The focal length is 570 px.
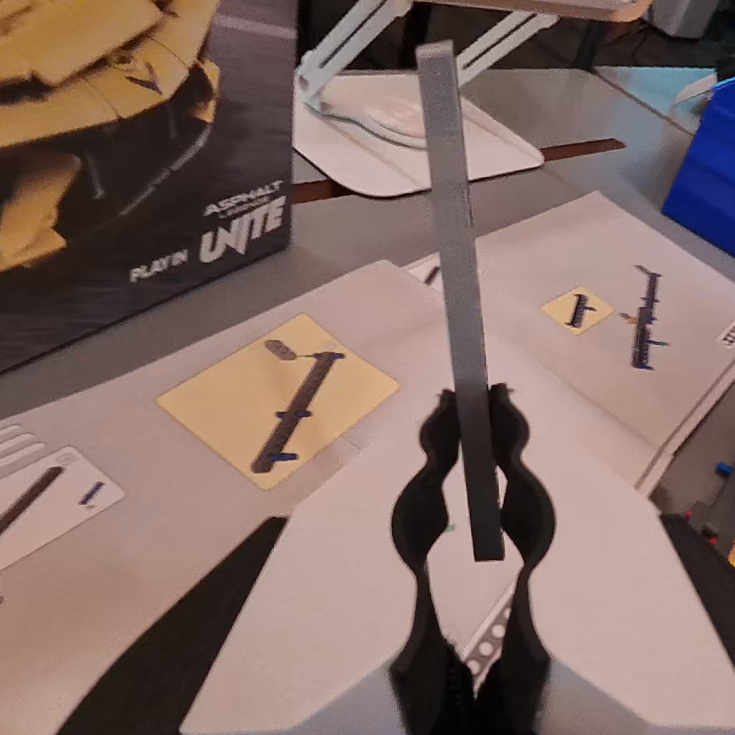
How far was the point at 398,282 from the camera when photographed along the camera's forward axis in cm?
33.0

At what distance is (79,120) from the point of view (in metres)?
0.24

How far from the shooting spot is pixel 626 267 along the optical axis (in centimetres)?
41.9

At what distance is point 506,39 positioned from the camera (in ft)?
1.61

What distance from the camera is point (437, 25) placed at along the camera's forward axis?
309.6cm

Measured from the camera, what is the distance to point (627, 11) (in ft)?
1.50

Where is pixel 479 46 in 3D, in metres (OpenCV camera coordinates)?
(0.101, -0.257, 0.515)

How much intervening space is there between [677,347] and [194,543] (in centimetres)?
31.2

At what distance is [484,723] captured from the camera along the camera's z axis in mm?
169

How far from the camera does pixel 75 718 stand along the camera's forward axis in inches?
2.65

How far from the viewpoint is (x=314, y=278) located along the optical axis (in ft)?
1.13

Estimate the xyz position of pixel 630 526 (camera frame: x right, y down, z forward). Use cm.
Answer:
(4.3, 2.6, 8.4)

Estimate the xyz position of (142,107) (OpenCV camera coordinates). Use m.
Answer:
(-0.077, -0.091, 0.253)
